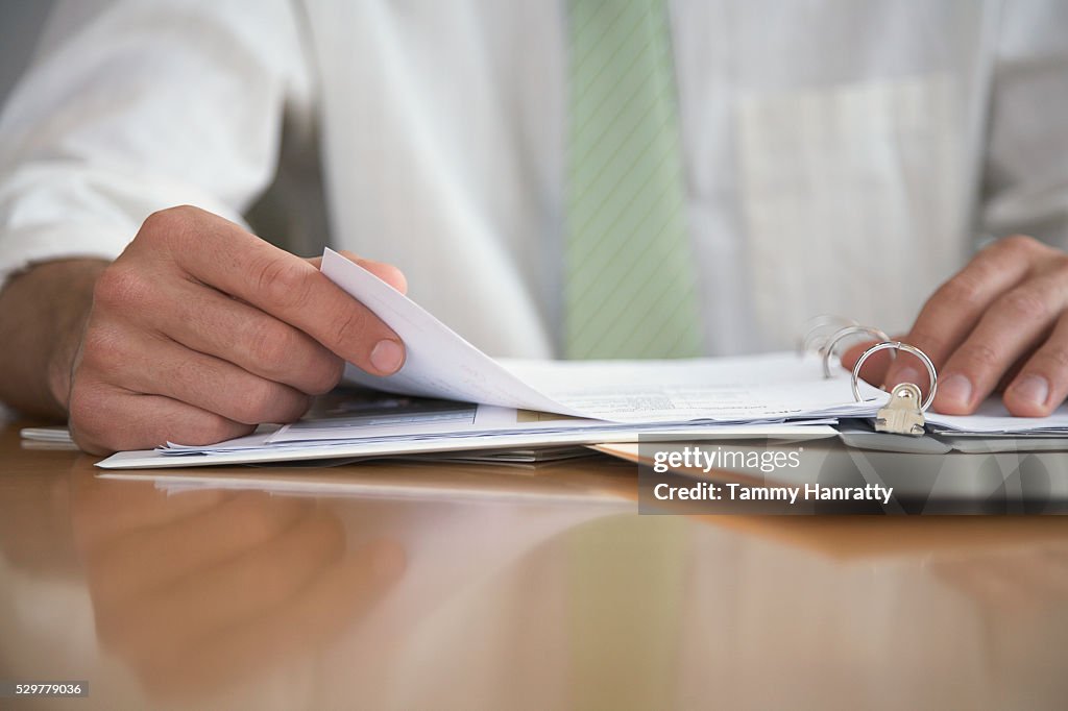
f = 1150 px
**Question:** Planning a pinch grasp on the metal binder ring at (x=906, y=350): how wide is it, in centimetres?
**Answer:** The metal binder ring at (x=906, y=350): about 2.4 cm.

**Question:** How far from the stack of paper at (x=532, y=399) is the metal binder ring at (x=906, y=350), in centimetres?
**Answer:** About 12.0 cm apart.

